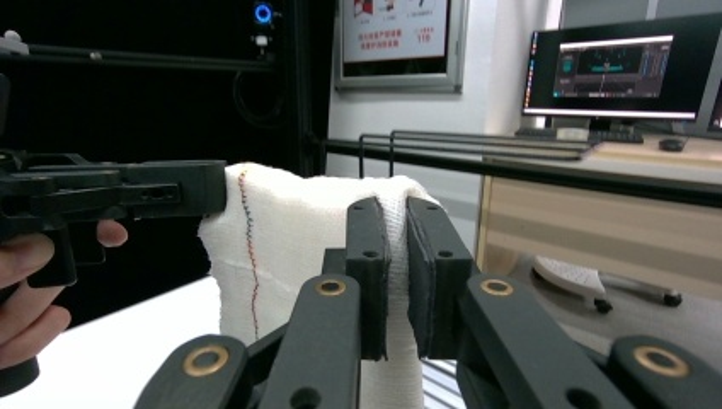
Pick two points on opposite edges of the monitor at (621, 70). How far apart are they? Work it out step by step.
Real span ≈ 35.6 cm
Opposite edges: (621, 24), (623, 120)
Span in pixels = √((623 - 621)² + (120 - 24)²) = 96 px
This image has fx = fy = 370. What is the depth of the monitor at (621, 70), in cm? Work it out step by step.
Distance = focal length · real span / span in pixels = 370 · 35.6 / 96 = 137.2 cm
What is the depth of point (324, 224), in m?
0.12
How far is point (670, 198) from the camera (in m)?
0.84
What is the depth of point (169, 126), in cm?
132.1
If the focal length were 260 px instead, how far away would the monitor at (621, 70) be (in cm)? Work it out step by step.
Distance = focal length · real span / span in pixels = 260 · 35.6 / 96 = 96.4 cm
